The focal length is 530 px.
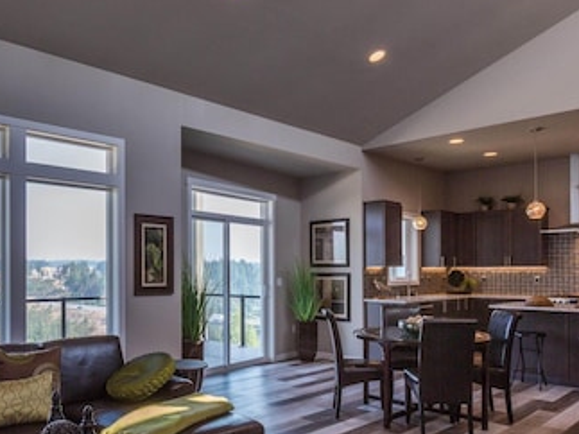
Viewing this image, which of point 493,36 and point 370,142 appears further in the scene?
point 370,142

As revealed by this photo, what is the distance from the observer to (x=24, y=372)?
327 cm

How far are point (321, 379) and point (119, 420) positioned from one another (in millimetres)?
4020

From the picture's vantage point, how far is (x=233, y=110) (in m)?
6.37

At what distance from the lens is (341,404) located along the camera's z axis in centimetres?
545

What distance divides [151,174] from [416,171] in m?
5.85

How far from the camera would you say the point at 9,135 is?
429 centimetres

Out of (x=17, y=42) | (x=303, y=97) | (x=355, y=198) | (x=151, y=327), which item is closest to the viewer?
(x=17, y=42)

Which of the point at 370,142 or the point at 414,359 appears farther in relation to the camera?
the point at 370,142

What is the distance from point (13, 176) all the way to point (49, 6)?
4.54 feet

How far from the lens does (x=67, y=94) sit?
15.4 ft

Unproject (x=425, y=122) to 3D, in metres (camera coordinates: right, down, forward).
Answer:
(1.85, -1.27, 7.91)

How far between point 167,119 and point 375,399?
3.72 meters

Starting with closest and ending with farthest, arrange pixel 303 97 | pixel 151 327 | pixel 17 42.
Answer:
1. pixel 17 42
2. pixel 151 327
3. pixel 303 97

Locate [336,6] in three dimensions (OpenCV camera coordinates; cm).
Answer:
(40, -194, 530)

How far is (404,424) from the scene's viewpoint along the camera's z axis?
15.9 feet

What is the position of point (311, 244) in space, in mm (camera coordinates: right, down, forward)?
(315, 479, 8756)

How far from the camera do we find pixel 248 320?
7.86 metres

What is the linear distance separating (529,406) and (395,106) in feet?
13.5

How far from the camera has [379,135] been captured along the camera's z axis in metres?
8.34

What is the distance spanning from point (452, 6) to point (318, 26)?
149 centimetres

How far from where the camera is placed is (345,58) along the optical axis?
6.16 metres

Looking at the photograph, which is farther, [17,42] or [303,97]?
[303,97]
